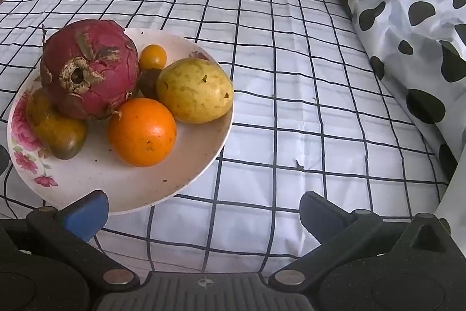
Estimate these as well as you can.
Question: If a scanner swept across the photo starting from its left edge, which would it reach first, the round yellow-brown fruit near (194, 88) or the red fruit near (88, 66)? Answer in JSON.
Answer: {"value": "the red fruit"}

Question: Using column numbers that increase to the right, is the column of the round yellow-brown fruit near (194, 88) the bigger number compared with the red fruit near (88, 66)? Answer in JSON.
Answer: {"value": "yes"}

Question: If the small orange fruit near (142, 128) had to be moved to sit on the centre marker, should it go right or left? Answer in JSON.
Answer: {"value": "right"}

Question: With columns numbered from the right edge, is the column shift that would bring the small orange fruit near (142, 128) to the centre positive or negative? Answer in JSON.
Answer: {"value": "negative"}

